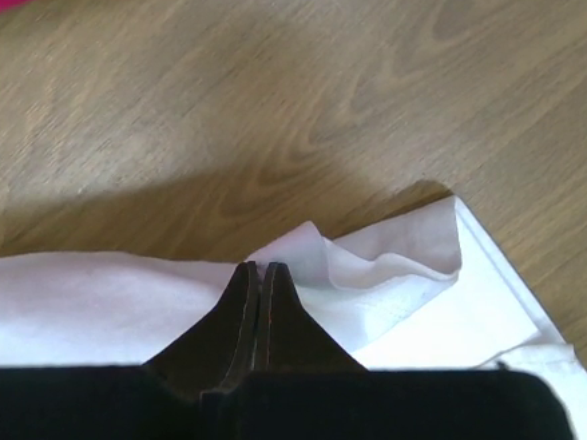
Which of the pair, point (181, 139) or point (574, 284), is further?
point (574, 284)

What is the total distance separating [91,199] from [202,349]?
164mm

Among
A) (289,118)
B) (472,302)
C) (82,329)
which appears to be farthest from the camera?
(472,302)

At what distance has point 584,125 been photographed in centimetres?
23.0

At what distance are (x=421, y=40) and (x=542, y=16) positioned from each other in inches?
2.00

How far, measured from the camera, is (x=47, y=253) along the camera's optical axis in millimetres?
232

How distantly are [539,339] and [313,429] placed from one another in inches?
10.48

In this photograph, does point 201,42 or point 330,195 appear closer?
point 201,42

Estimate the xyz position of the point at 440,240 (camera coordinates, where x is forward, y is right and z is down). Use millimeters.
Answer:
(228, 63, 9)

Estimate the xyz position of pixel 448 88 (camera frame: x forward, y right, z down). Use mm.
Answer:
(223, 66, -56)

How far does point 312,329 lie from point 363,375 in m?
0.064

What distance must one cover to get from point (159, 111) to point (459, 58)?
0.420ft

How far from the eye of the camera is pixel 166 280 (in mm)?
200

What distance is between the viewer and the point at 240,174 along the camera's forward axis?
23.0 cm

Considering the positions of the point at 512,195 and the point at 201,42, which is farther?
the point at 512,195

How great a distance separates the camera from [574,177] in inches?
9.37

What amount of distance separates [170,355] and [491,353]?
22.0cm

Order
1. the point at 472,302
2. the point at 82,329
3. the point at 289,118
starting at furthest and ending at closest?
the point at 472,302 > the point at 289,118 > the point at 82,329

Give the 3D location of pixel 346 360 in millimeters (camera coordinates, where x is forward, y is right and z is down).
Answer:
(83, 8, 22)

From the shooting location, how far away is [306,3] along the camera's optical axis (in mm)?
210

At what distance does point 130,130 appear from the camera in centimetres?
22.2

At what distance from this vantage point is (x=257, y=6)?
0.209 meters

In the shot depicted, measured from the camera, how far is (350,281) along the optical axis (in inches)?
7.19
